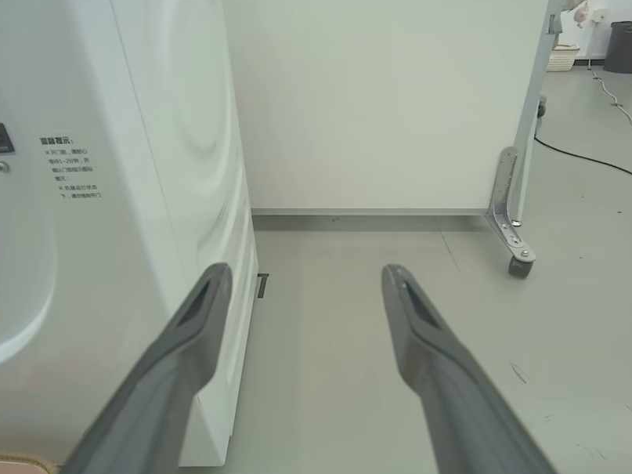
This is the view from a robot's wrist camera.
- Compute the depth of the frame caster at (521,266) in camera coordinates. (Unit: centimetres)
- Estimated at 81.5 centimetres.
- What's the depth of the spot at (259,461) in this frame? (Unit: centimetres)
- It's about 50.8 centimetres away.
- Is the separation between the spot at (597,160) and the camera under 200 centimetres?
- Yes
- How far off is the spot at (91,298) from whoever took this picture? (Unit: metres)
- Estimated at 0.308 metres.
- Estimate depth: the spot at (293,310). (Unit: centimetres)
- 75.4 centimetres, roughly.
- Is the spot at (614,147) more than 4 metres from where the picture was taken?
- No
